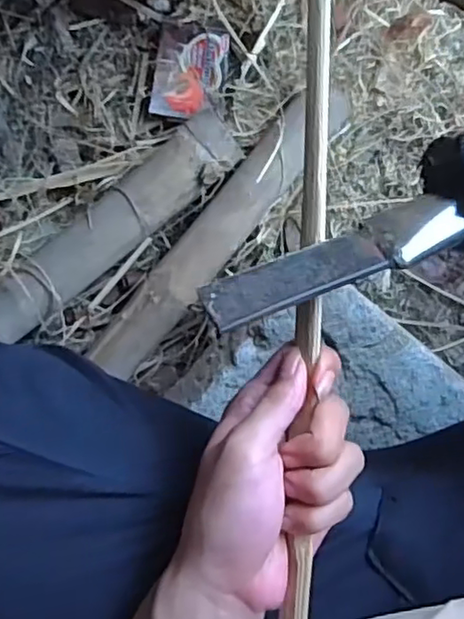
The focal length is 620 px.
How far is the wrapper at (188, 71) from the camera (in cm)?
57.3
